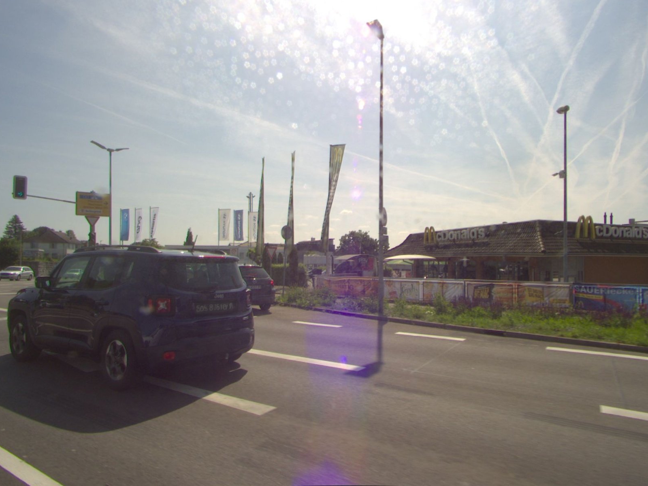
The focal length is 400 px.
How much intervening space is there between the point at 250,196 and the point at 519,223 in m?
41.9

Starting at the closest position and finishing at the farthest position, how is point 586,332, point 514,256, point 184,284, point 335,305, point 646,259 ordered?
1. point 184,284
2. point 586,332
3. point 335,305
4. point 514,256
5. point 646,259

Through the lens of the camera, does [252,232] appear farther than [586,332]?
Yes

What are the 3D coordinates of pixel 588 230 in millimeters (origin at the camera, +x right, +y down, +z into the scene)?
(14201, -635, 20620)

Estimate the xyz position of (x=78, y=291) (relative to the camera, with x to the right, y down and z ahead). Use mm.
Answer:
(-3197, 608, 5375)

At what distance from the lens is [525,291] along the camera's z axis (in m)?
15.4

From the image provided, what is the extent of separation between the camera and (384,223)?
42.3 ft

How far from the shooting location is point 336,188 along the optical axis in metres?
25.3

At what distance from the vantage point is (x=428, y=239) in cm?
2874

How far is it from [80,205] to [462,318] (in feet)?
86.6

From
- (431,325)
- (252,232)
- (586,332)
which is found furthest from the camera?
(252,232)

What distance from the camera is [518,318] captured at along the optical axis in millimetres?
9603

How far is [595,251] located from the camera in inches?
765

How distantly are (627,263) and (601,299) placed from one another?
1284 cm

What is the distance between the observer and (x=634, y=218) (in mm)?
29944

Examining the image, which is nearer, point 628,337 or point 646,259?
point 628,337

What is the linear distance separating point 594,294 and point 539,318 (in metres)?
6.14

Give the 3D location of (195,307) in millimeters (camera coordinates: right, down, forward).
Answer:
(-1408, 688, 4465)

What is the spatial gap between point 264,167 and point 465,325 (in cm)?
2226

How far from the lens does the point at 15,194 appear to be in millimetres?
25111

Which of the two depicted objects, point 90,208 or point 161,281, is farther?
point 90,208

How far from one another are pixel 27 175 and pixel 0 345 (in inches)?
902

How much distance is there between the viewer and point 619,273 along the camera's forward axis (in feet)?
75.9
